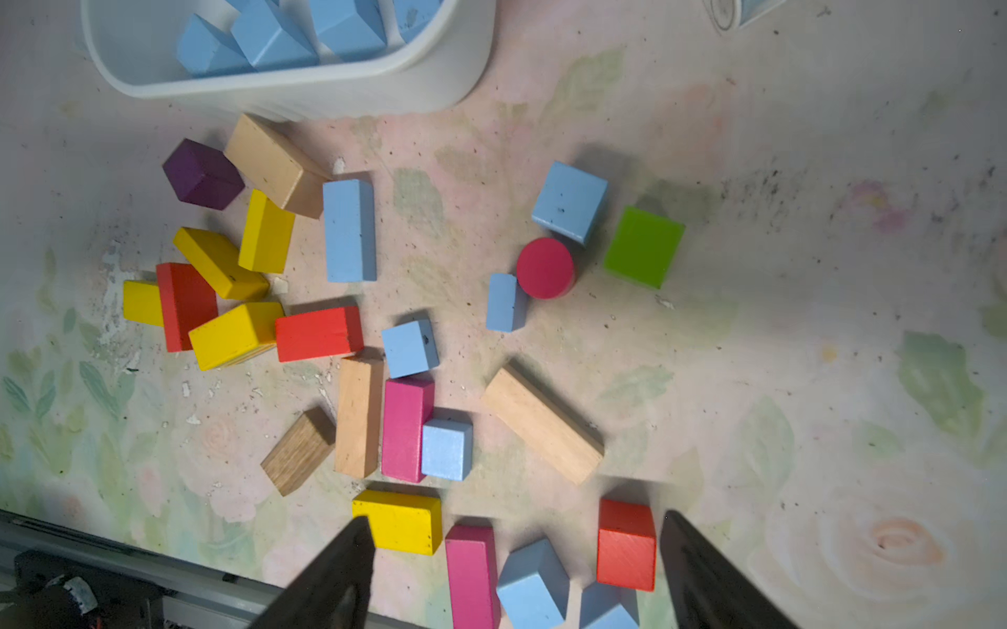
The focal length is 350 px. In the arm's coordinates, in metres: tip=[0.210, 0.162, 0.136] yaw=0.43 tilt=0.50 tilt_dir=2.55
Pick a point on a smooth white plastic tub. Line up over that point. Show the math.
Smooth white plastic tub: at (428, 73)
Where the gripper would land: (566, 409)
Offset right in the image ≈ -0.063 m
Offset up in the image ≈ 0.162 m
Image right, in the arm's axes = (cos(yaw), sin(yaw)) = (cos(0.43), sin(0.43)) = (0.909, 0.417)
Image up, in the arm's axes = (-sin(yaw), cos(yaw)) = (-0.417, 0.909)
Move = offset right · image right + offset up · image up = -0.063 · (0.909, 0.417) + 0.162 · (-0.417, 0.909) = (-0.125, 0.121) m
Goal = tip + move = (0.210, 0.162) + (-0.125, 0.121) = (0.085, 0.283) m
Distance to move = √((-0.125)² + 0.121²) = 0.174 m
Already lined up (within 0.02 m)? 0.174 ≥ 0.02, so no
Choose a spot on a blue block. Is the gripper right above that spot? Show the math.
Blue block: at (571, 195)
Where the gripper would land: (566, 409)
Offset right in the image ≈ 0.005 m
Offset up in the image ≈ 0.108 m
Image right, in the arm's axes = (cos(yaw), sin(yaw)) = (cos(0.43), sin(0.43)) = (0.909, 0.417)
Image up, in the arm's axes = (-sin(yaw), cos(yaw)) = (-0.417, 0.909)
Move = offset right · image right + offset up · image up = 0.005 · (0.909, 0.417) + 0.108 · (-0.417, 0.909) = (-0.040, 0.100) m
Goal = tip + move = (0.210, 0.162) + (-0.040, 0.100) = (0.170, 0.262) m
Distance to move = √((-0.040)² + 0.100²) = 0.108 m
Lined up (within 0.02 m)? 0.108 ≥ 0.02, so no
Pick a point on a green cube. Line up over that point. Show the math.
Green cube: at (648, 237)
Where the gripper would land: (566, 409)
Offset right in the image ≈ 0.042 m
Offset up in the image ≈ 0.086 m
Image right, in the arm's axes = (cos(yaw), sin(yaw)) = (cos(0.43), sin(0.43)) = (0.909, 0.417)
Image up, in the arm's axes = (-sin(yaw), cos(yaw)) = (-0.417, 0.909)
Move = offset right · image right + offset up · image up = 0.042 · (0.909, 0.417) + 0.086 · (-0.417, 0.909) = (0.002, 0.096) m
Goal = tip + move = (0.210, 0.162) + (0.002, 0.096) = (0.212, 0.258) m
Distance to move = √(0.002² + 0.096²) = 0.096 m
Already lined up (within 0.02 m)? 0.096 ≥ 0.02, so no
